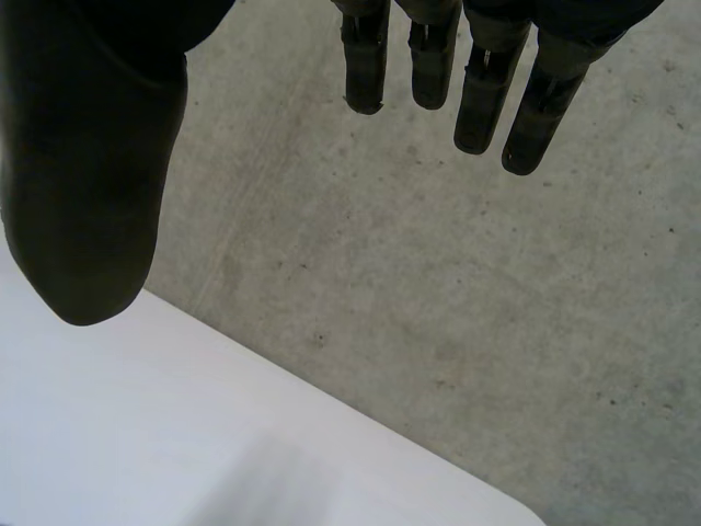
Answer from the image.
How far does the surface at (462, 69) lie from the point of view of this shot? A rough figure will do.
614 millimetres
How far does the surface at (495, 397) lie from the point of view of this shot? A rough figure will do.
661 millimetres
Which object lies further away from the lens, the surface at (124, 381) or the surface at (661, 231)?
the surface at (661, 231)
